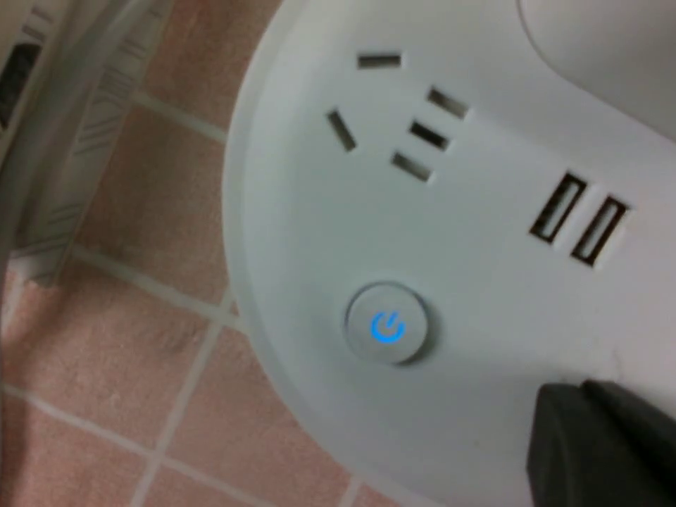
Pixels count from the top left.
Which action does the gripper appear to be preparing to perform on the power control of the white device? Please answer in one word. Pressing
Check the photo: how much farther is point (332, 477) than point (345, 424) in cm? Number only. 3.2
From this vantage point, how far off is point (60, 401) in cm? Number only. 15.8
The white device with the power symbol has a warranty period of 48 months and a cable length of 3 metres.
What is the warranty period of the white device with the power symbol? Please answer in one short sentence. The warranty period of the white device is 48 months.
Point (573, 102) is less than 20cm from camera, true? yes
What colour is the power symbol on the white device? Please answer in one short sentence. The power symbol is blue.
Judge whether the round button @ (386, 323) lies more than 7cm away from the camera. yes
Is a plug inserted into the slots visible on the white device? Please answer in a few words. No, the slots are empty.
